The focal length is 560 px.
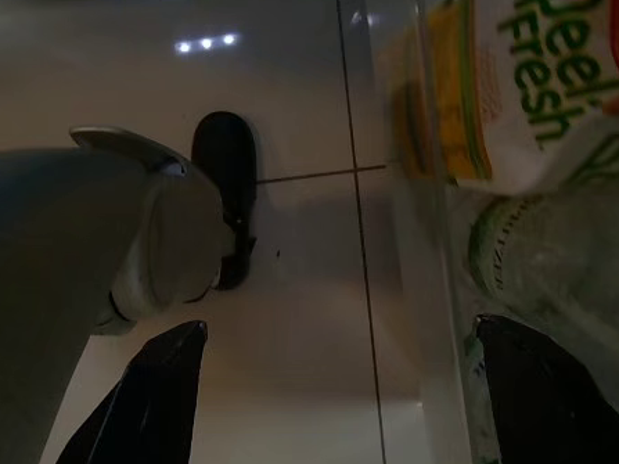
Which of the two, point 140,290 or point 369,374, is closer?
point 140,290

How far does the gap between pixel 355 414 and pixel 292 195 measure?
272mm

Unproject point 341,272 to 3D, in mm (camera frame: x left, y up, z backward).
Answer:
(-36, -45, -639)

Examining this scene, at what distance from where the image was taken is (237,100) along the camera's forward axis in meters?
0.61

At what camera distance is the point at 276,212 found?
62.5cm

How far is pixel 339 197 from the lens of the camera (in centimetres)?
62.9

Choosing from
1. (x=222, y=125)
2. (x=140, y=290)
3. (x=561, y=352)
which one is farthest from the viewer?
(x=222, y=125)

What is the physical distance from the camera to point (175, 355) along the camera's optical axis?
0.09 meters

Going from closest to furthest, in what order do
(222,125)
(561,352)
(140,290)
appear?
(561,352) → (140,290) → (222,125)

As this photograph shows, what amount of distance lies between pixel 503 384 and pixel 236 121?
53.0cm

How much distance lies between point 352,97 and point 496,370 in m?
0.54

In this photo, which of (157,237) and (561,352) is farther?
(157,237)

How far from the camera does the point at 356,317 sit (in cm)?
64.7

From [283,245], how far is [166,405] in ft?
1.78

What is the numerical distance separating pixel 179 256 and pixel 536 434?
0.767ft

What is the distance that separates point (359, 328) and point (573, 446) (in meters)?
0.58

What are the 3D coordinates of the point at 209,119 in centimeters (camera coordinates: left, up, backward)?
(10.6, 12.0, -59.5)

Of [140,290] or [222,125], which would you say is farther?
[222,125]

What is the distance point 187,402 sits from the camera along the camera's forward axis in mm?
96

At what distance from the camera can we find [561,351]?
0.09 meters

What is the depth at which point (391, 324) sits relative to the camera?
653 millimetres

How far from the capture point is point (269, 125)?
2.013ft

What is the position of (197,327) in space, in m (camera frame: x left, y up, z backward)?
(0.021, -0.018, -0.106)
